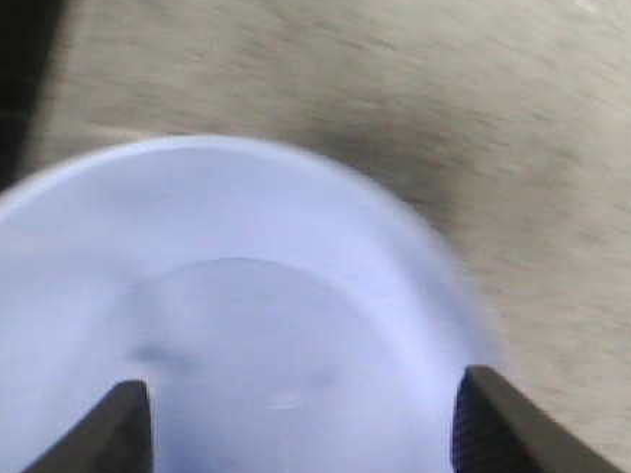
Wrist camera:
> Of the point at (360, 55) and the point at (7, 224), which one is farther from the camera?
the point at (360, 55)
> So how far away from us is the point at (141, 218) in this picture?
about 19.1 cm
> How far does the camera sit from the point at (460, 23)?
about 24.6 cm
